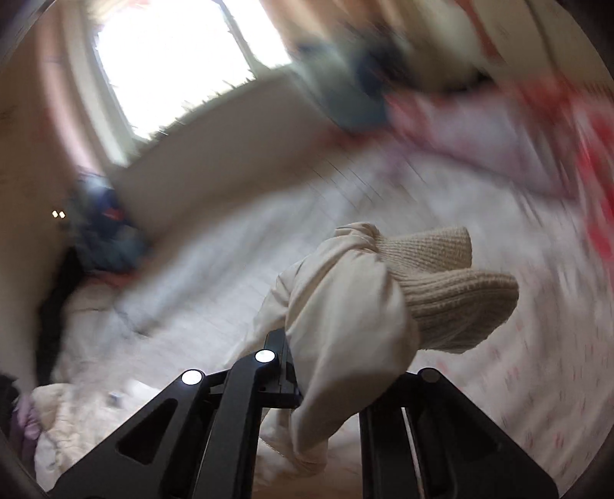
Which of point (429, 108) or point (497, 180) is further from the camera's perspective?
point (429, 108)

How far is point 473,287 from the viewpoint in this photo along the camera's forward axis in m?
0.060

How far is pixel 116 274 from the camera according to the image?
2.417ft

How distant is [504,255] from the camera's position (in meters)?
0.221

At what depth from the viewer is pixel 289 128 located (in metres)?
0.793

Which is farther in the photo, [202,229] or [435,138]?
[202,229]

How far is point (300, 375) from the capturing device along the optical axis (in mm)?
70

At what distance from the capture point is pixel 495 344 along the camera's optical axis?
0.164m

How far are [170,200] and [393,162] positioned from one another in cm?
79.2

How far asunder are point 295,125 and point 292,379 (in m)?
0.884

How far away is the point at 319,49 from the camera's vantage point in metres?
0.584

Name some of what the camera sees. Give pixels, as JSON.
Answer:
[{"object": "sleeve", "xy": [345, 314]}]

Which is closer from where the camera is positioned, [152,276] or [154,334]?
[154,334]

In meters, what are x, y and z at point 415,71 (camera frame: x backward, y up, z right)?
(-0.709, 0.764, 0.461)

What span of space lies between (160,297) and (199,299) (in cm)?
15.3

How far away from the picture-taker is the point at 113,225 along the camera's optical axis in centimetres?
67.5

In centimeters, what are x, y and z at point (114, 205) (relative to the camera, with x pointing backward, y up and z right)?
(-68.6, 17.9, -76.0)

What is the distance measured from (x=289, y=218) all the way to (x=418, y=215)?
285mm
